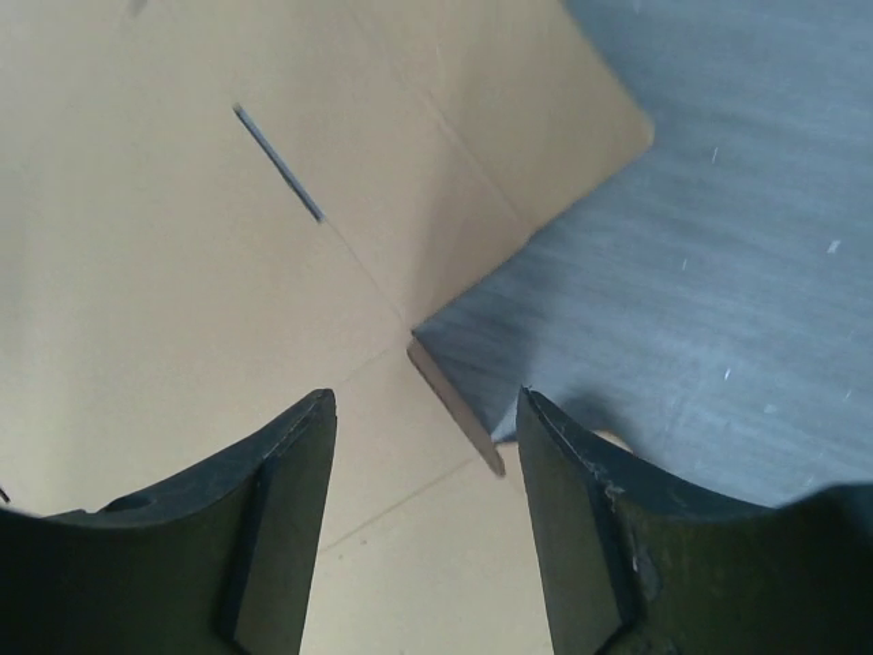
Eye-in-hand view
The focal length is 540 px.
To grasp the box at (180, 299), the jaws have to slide left.
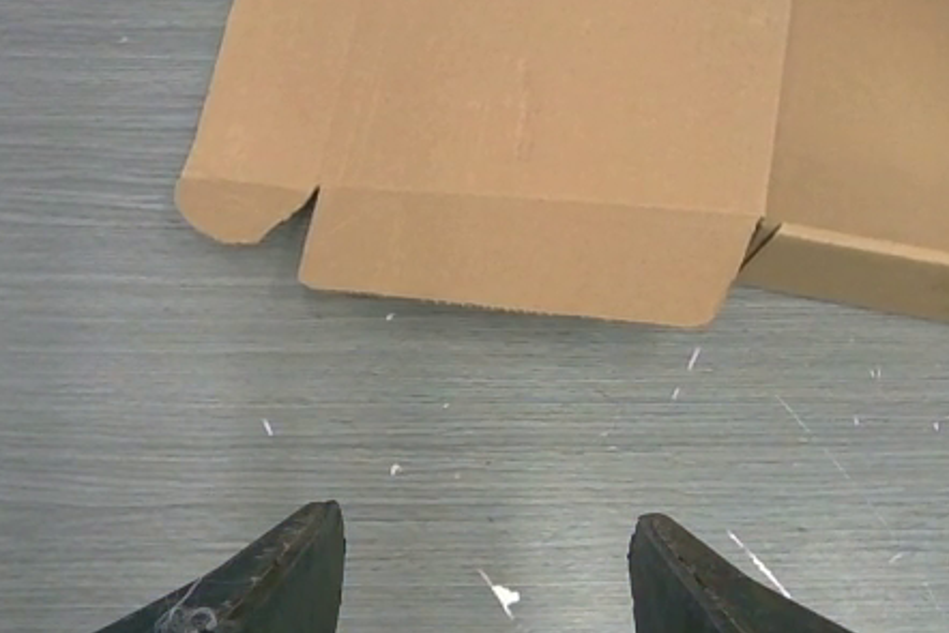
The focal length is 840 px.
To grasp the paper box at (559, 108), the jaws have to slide right.
